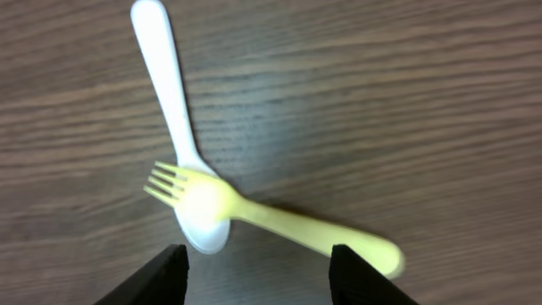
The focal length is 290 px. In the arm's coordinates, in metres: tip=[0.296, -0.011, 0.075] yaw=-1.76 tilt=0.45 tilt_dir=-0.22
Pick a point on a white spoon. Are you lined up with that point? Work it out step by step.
White spoon: at (205, 233)
Where the gripper would land: (251, 216)
Error right in the image ≈ -0.027 m
Error up in the image ≈ -0.009 m
Image right, in the arm's axes = (cos(yaw), sin(yaw)) = (cos(-1.76), sin(-1.76)) = (-0.188, -0.982)
Image up, in the arm's axes = (-sin(yaw), cos(yaw)) = (0.982, -0.188)
Move = error right × image right + error up × image up = -0.027 × (-0.188, -0.982) + (-0.009) × (0.982, -0.188) = (-0.004, 0.028) m
Goal = tip + move = (0.296, -0.011) + (-0.004, 0.028) = (0.292, 0.017) m
Distance to move = √((-0.004)² + 0.028²) = 0.028 m
Lined up (within 0.02 m)? 0.028 ≥ 0.02, so no
